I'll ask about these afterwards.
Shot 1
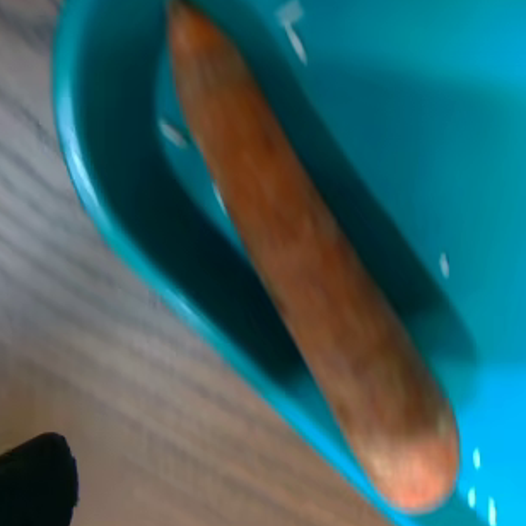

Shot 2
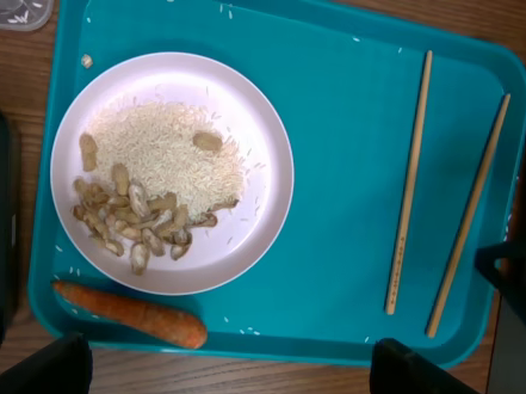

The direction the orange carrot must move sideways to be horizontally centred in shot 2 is right.
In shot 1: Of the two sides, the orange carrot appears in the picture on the right.
